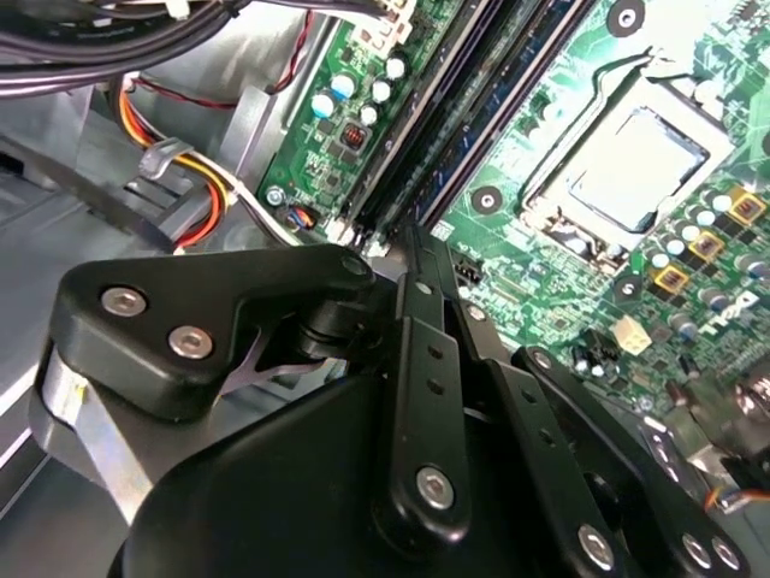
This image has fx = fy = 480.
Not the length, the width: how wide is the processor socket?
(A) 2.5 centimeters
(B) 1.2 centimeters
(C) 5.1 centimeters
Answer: C
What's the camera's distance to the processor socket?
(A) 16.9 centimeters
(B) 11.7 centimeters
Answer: A
